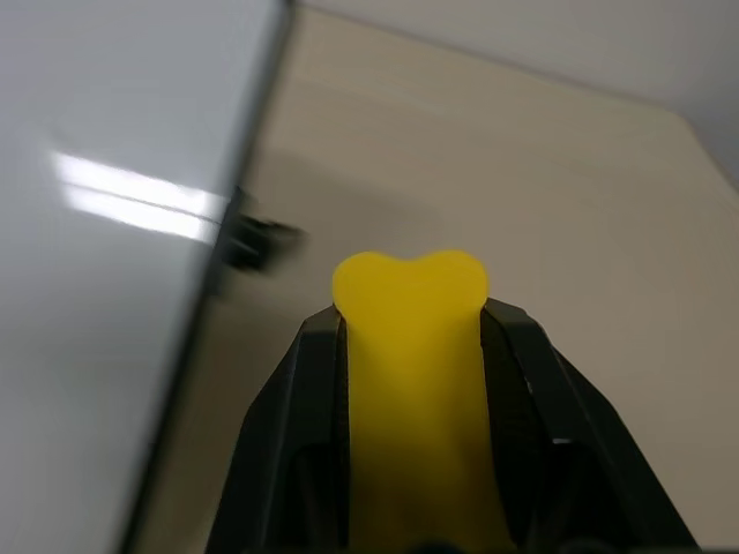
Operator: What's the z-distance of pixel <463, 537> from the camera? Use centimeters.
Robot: 7.5 cm.
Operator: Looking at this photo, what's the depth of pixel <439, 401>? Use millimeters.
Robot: 85 mm.
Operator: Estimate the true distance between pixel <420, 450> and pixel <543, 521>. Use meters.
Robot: 0.023 m.
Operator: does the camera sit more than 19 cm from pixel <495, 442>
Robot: No.
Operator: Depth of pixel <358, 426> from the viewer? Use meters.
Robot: 0.083 m.
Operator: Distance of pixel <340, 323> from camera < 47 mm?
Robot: No.
